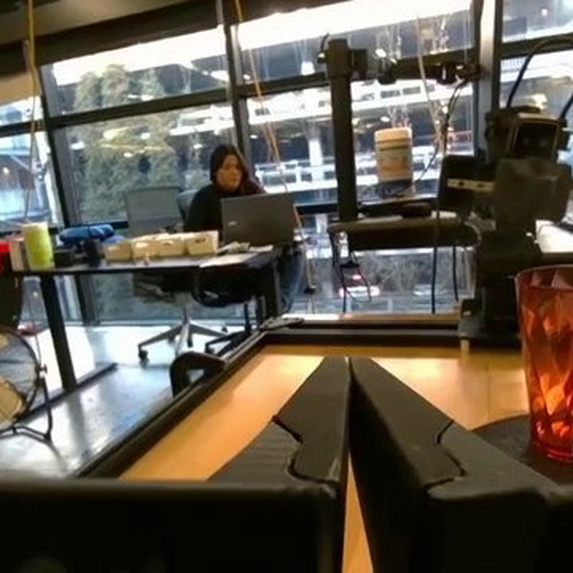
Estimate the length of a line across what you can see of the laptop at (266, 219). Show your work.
Physical size ≈ 34.5 cm
Edge pixels: (223, 223), (295, 217)
Size in the image = √((295 - 223)² + (223 - 217)²) = 72 px
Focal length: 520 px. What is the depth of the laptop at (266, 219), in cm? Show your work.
Depth = focal length × physical size / size in the image = 520 × 34.5 / 72 = 249.2 cm
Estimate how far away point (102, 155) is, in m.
3.842
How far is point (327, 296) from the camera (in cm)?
310.5
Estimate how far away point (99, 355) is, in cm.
356.9
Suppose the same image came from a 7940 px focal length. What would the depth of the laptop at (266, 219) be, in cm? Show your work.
Depth = focal length × physical size / size in the image = 7940 × 34.5 / 72 = 3804.6 cm
